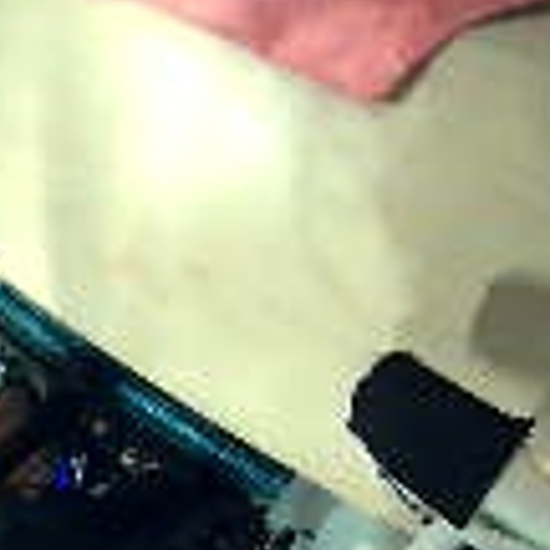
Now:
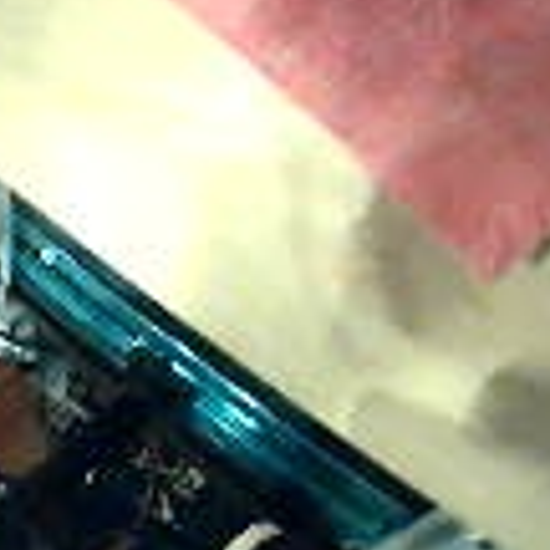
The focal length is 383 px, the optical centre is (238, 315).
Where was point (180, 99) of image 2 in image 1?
[25, 165]
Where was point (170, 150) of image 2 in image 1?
[27, 200]
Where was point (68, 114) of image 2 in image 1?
out of view
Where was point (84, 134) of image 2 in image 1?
out of view
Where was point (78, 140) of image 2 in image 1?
out of view
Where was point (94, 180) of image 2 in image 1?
out of view
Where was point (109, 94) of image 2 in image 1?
out of view
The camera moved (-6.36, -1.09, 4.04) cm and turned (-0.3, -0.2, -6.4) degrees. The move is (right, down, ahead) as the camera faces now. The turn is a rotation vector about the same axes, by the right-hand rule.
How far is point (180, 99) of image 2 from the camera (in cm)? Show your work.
Match in image 1: (25, 165)
Lens distortion: too large to triangulate
Depth by eye ≈ 10.0 cm
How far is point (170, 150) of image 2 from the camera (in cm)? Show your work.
Match in image 1: (27, 200)
Lens distortion: too large to triangulate
Depth by eye ≈ 10.9 cm
